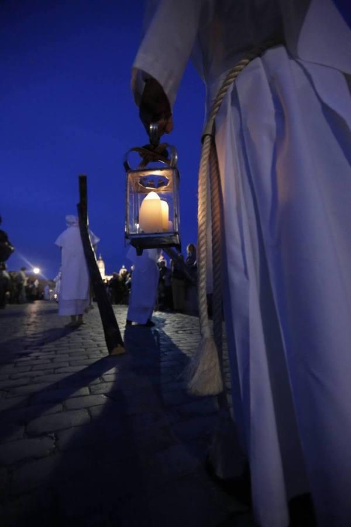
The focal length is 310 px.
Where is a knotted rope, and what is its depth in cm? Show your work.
Position in the image: (208, 171)
Edges: (202, 393), (240, 60)
Apparent size = sqrt((240 - 202)^2 + (393 - 60)^2) = 335 px
Physical size ≈ 86.2 cm
Depth = focal length * physical size / apparent size = 310 * 86.2 / 335 = 79.8 cm
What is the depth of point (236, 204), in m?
0.742
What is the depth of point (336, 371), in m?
0.601
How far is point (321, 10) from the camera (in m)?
0.747
